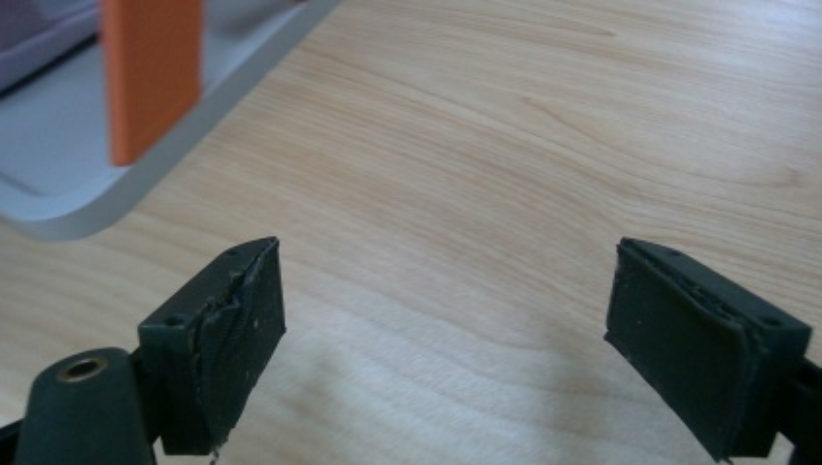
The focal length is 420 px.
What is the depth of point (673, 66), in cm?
17.8
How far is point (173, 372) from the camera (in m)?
0.060
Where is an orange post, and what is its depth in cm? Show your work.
Location: (152, 28)
Edges: (107, 83), (198, 83)
Size in the image = 198 - 107 = 91 px
True size ≈ 3.0 cm
Distance from the camera = focal length × true size / size in the image = 420 × 3.0 / 91 = 13.8 cm
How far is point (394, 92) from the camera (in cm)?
17.4
